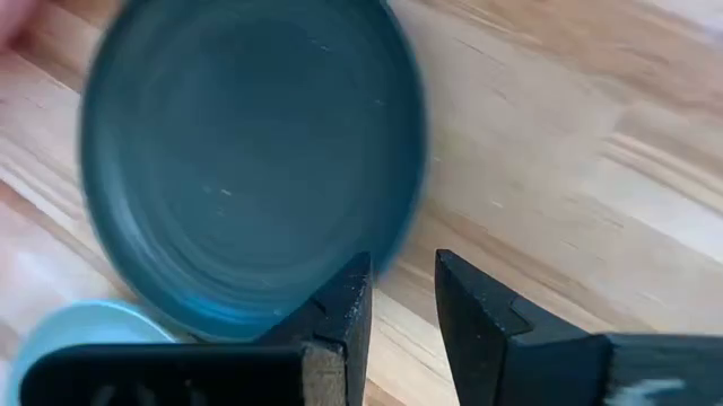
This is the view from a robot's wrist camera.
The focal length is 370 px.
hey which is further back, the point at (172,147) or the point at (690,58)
The point at (172,147).
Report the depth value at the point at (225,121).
Roughly 203 mm.
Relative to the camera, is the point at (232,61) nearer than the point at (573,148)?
Nope.
